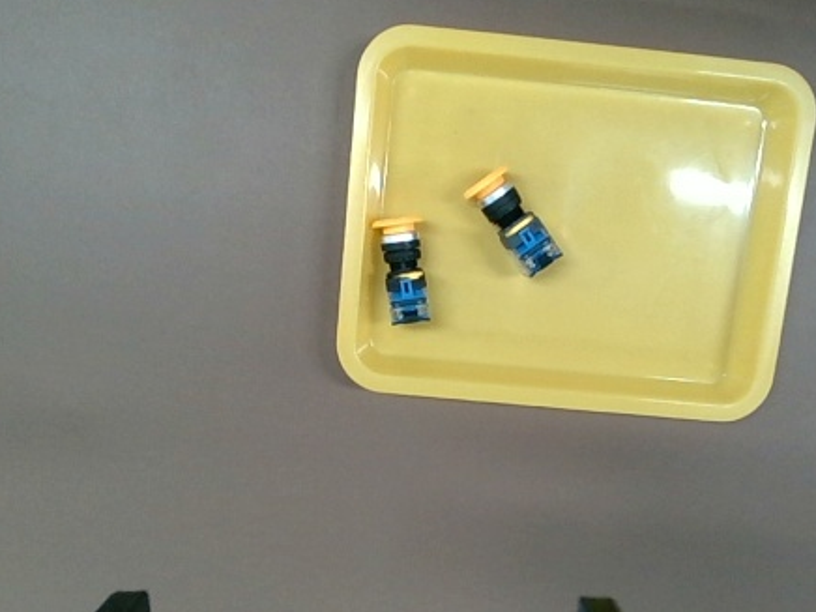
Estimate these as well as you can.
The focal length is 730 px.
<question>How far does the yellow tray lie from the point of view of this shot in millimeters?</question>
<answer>Roughly 553 mm.</answer>
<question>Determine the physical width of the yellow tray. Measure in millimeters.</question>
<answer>Roughly 334 mm.</answer>
